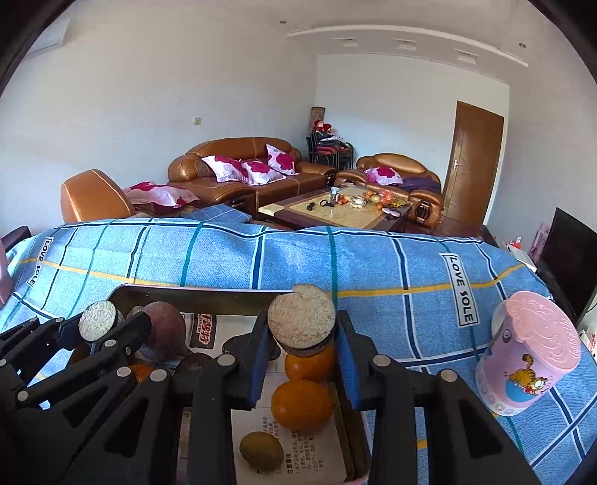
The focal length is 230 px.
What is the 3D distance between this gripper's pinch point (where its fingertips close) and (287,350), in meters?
0.027

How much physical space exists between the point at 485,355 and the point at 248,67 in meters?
3.521

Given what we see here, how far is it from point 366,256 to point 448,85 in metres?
4.359

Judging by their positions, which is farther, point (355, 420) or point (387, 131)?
point (387, 131)

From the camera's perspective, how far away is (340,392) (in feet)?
0.481

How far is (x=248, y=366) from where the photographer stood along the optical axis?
7.5 cm

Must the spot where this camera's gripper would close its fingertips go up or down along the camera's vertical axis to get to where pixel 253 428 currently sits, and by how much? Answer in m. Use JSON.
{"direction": "down", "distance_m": 0.080}

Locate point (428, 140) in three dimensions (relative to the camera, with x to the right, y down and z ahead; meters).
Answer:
(2.139, -1.970, 3.068)

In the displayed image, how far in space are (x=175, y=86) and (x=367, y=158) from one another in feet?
9.768

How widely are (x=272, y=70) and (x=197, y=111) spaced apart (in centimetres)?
150.8

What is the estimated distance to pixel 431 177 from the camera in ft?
9.490

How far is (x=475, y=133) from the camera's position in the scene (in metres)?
2.575

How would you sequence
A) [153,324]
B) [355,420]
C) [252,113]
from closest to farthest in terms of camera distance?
1. [355,420]
2. [153,324]
3. [252,113]

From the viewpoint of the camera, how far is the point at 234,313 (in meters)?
0.200

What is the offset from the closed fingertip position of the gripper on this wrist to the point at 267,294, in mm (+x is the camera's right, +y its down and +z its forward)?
(-29, -5, 60)

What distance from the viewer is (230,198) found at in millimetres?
1790

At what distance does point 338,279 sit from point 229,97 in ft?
10.028

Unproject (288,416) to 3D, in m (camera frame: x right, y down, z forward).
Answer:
(-0.008, 0.097, 0.114)

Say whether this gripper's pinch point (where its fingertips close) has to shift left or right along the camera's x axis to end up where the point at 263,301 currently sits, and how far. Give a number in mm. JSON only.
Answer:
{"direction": "left", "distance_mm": 34}

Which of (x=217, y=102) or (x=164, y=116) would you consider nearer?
(x=164, y=116)

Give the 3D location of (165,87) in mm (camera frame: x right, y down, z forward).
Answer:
(-1411, -1758, 1567)

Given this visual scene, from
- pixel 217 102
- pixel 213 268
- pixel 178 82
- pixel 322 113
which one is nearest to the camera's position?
pixel 213 268

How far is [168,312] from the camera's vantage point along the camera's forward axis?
14.9 centimetres

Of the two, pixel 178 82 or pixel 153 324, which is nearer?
pixel 153 324

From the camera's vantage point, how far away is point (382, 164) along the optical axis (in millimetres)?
3236

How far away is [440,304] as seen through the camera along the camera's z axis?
213 millimetres

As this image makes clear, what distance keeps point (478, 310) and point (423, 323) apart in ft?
0.274
